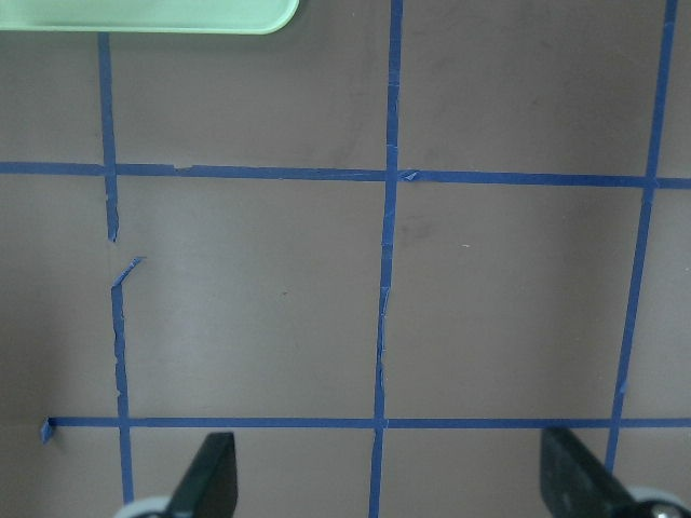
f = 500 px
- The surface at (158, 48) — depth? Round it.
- 16 in
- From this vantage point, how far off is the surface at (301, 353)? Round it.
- 19 in
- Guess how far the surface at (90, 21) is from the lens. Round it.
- 16 in
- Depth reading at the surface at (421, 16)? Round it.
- 17 in
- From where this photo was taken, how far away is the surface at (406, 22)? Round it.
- 17 in
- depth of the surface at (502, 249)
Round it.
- 18 in
